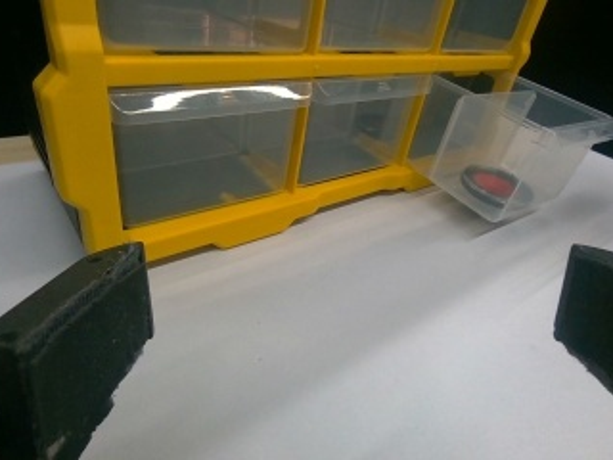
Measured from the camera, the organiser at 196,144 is 239 millimetres away.
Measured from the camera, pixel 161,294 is 240 millimetres away.
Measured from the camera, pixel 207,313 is 234 millimetres away.
